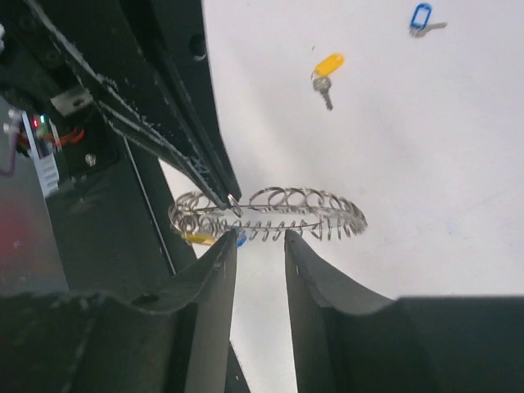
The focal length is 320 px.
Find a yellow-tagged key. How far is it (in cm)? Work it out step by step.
Pixel: (333, 61)
Edges: (317, 74), (342, 55)
Apparent span = √((342 − 317)² + (74 − 55)²) = 31 px
Real span ≈ 4.7 cm
Depth = focal length × real span / apparent span = 320 × 4.7 / 31 = 48.5 cm
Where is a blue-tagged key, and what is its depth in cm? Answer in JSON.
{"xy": [417, 24], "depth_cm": 46.0}
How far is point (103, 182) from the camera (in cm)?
43.4
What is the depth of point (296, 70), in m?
0.462
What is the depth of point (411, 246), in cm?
39.3
